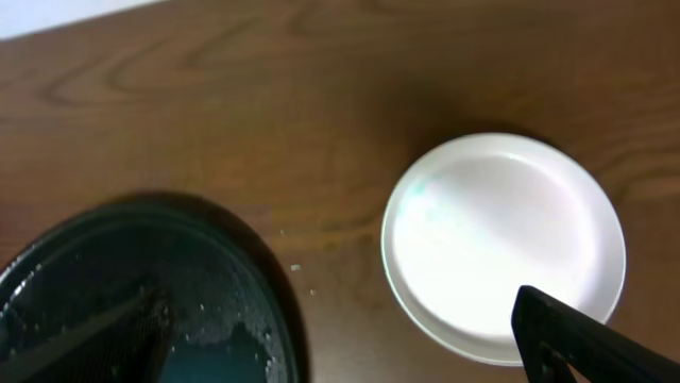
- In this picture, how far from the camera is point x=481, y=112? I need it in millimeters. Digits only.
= 344
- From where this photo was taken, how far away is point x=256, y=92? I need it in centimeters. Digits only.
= 39.6
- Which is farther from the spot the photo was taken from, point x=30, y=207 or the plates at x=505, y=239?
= point x=30, y=207
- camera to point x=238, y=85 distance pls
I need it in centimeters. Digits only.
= 40.2
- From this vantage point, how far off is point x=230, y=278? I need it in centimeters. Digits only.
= 33.9
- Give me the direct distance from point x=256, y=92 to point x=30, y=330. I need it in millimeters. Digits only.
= 350
